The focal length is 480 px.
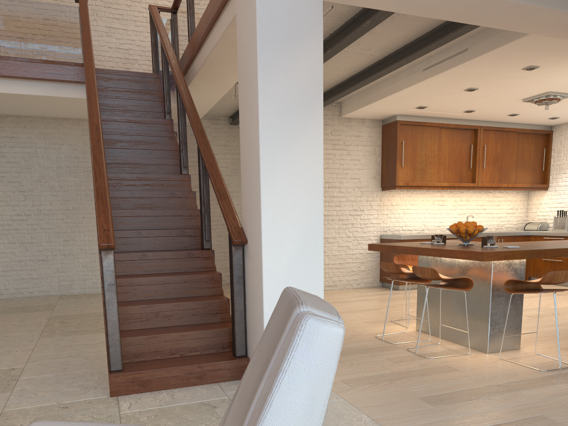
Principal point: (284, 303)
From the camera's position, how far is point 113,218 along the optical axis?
14.9 feet

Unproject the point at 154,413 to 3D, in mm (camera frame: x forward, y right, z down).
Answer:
(3010, -806, 687)

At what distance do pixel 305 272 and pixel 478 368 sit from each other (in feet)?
5.40

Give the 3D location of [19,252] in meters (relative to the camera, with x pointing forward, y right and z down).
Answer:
(7.83, -4.29, -0.83)

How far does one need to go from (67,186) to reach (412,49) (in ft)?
18.7

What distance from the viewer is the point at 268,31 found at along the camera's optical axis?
2.97 metres

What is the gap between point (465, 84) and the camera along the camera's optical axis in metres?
6.00

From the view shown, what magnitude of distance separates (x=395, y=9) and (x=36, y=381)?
392cm

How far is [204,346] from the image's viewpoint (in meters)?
3.75

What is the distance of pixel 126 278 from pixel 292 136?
70.7 inches

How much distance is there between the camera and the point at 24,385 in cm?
358

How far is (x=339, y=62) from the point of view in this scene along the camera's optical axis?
583cm

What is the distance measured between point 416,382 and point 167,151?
152 inches

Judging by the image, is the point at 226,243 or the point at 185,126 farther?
the point at 185,126

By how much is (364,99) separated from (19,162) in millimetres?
5440

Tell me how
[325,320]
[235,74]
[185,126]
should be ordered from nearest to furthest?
[325,320]
[185,126]
[235,74]

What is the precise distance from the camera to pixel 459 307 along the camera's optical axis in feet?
14.8

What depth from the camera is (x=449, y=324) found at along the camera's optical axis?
465 centimetres

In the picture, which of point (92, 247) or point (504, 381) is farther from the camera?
point (92, 247)

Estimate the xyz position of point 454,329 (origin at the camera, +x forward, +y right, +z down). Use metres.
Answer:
(4.59, 1.61, 0.25)

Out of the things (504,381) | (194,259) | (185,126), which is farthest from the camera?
(185,126)

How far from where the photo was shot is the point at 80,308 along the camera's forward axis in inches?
268

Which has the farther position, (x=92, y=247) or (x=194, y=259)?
(x=92, y=247)
